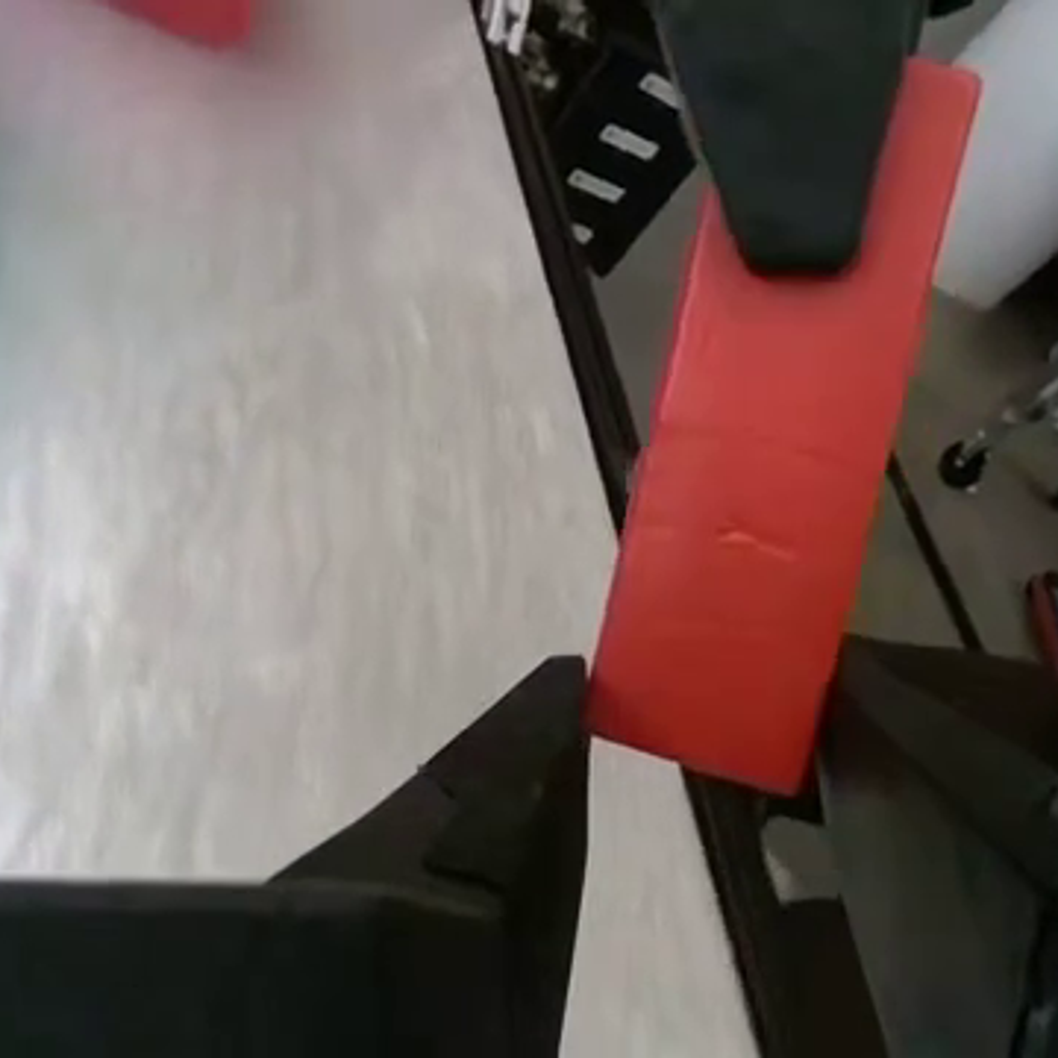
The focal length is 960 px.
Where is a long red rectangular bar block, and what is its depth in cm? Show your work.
Location: (792, 348)
Edge pixels: (665, 380), (890, 437)
Size in the image = sqrt((890 - 665)^2 + (437 - 380)^2) = 232 px
Actual size: about 2.1 cm
Depth = focal length * actual size / size in the image = 960 * 2.1 / 232 = 8.7 cm
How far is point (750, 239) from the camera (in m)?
0.083
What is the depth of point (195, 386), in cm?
27.0
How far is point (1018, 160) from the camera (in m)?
2.848
